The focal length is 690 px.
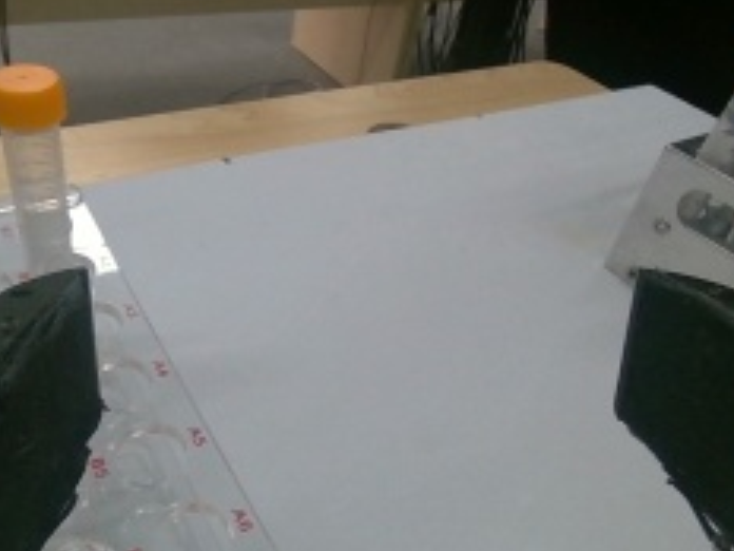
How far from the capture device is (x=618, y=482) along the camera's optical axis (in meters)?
0.270

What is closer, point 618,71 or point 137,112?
point 618,71

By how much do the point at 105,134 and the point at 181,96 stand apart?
1.566 meters

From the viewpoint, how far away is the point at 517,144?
0.479 meters

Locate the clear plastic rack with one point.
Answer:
(156, 454)

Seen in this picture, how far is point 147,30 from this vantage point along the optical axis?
2241 mm

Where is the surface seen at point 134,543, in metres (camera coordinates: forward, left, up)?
(0.139, 0.049, -0.057)

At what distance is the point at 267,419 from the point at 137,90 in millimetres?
1838

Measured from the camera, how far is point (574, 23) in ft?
4.704

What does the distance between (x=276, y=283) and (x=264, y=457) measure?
0.099 meters

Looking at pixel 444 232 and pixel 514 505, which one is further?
pixel 444 232

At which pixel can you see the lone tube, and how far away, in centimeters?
(33, 169), 18.8 centimeters

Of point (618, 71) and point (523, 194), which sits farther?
point (618, 71)

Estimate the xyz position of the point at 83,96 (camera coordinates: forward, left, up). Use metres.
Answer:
(1.802, 0.772, 0.488)

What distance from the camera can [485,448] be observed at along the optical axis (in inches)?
10.61

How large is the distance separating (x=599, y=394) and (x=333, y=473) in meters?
0.128

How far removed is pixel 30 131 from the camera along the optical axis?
179 mm

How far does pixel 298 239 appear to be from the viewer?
1.149ft

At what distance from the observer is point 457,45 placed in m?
1.555
